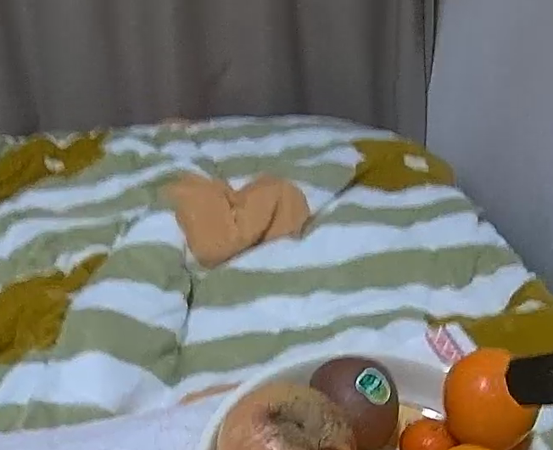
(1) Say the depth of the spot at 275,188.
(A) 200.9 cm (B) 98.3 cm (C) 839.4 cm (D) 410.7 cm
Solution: B
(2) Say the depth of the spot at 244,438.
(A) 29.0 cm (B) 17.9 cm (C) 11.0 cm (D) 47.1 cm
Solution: A
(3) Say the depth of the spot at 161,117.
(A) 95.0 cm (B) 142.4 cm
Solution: B
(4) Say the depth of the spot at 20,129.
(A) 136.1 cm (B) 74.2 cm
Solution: A
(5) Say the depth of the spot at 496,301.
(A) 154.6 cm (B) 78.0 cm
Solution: B
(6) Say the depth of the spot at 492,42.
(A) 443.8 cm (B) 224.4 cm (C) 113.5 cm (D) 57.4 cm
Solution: C
